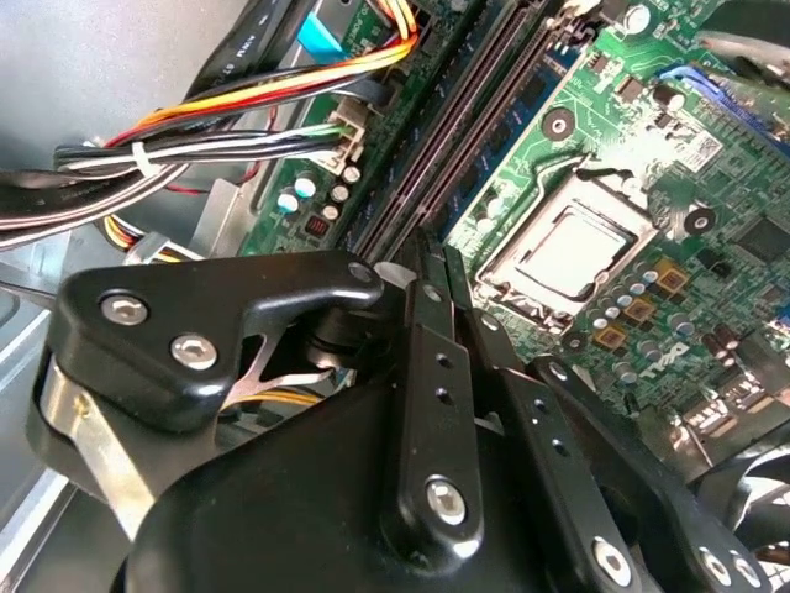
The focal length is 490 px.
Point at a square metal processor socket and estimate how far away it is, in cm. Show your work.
Location: (577, 240)
Edges: (510, 308), (618, 195)
Span in pixels = √((618 - 510)² + (308 - 195)²) = 156 px
Physical span ≈ 6.4 cm
Distance = focal length × physical span / span in pixels = 490 × 6.4 / 156 = 20.1 cm
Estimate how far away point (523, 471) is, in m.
0.08
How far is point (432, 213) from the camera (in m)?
0.19
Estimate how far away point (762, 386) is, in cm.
21.5
